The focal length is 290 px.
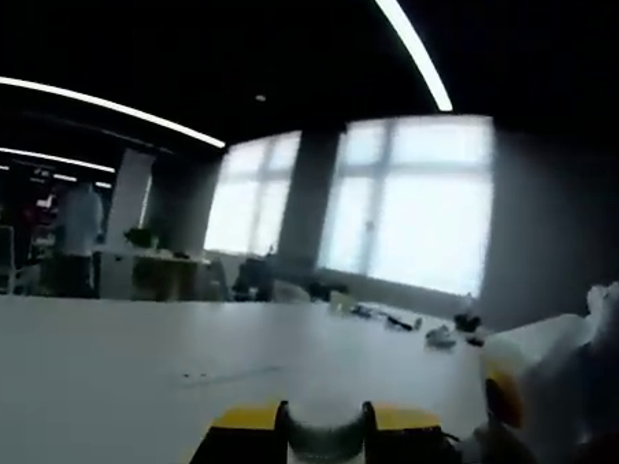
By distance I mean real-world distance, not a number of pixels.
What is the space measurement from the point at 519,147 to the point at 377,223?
1671mm

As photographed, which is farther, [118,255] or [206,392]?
[118,255]

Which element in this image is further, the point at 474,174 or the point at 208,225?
the point at 208,225

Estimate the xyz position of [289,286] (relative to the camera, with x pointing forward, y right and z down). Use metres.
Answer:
(2.289, -0.159, 0.435)

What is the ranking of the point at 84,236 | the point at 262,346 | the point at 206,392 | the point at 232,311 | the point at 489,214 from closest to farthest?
1. the point at 206,392
2. the point at 262,346
3. the point at 232,311
4. the point at 84,236
5. the point at 489,214

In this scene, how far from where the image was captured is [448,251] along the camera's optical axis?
2.407 metres

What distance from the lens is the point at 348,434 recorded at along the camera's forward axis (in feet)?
0.279

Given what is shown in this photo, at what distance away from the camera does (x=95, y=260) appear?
7.598 ft

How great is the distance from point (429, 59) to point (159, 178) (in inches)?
231.15

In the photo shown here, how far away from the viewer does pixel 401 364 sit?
69.0cm

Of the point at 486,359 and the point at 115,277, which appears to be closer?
the point at 486,359

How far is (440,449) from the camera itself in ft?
0.200

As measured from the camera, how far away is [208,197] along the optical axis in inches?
183.13

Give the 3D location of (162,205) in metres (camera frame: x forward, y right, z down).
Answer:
(5.604, -3.103, -0.647)

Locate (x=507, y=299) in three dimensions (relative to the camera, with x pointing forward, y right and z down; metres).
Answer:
(1.989, 1.669, 0.499)

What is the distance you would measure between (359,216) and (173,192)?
420.0cm

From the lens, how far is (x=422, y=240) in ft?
8.444

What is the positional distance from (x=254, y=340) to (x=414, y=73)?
294.4 cm

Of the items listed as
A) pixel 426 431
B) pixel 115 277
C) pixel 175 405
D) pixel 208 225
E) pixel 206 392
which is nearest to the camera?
pixel 426 431

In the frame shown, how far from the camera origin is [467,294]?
171.5 cm

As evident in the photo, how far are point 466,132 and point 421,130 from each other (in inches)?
19.26

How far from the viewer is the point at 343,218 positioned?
3.118 meters

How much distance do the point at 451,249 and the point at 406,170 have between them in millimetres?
932
